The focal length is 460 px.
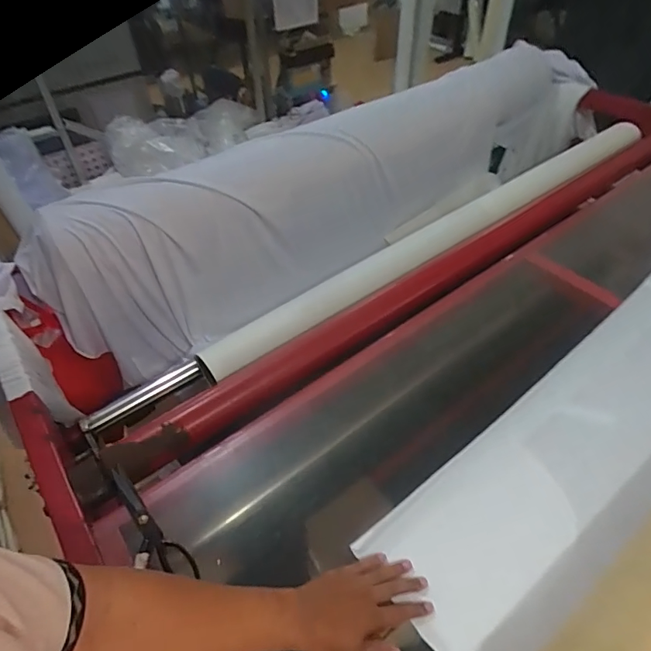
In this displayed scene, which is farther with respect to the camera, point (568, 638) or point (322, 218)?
point (322, 218)

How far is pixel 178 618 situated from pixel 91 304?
0.924 metres

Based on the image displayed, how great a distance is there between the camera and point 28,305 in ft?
3.876

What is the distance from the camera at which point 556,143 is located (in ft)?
6.692

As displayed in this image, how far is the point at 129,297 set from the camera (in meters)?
1.148

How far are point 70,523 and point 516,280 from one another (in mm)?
963

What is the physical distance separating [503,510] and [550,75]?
1.857m

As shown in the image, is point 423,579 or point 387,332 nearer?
point 423,579

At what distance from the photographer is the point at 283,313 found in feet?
3.384

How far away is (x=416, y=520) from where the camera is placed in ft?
2.139

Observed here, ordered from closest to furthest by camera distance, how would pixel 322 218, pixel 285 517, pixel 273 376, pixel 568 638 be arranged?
pixel 568 638 < pixel 273 376 < pixel 285 517 < pixel 322 218

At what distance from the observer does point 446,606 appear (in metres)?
0.582

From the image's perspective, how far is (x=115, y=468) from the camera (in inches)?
28.92

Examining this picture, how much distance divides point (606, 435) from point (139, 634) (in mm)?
710

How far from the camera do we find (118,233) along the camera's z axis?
1058mm

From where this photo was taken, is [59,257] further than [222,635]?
Yes

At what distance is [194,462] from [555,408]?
1.953 feet

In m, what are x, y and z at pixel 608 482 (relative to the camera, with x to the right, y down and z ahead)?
(0.427, 0.236, 0.690)

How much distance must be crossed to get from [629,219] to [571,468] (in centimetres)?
129.7

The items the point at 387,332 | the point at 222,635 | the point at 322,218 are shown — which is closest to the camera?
the point at 222,635

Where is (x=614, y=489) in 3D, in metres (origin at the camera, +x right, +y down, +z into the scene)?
(0.432, 0.245, 0.685)

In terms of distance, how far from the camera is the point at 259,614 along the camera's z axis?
474 mm

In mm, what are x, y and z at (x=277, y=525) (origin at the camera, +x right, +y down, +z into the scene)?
(-109, 450, 1030)
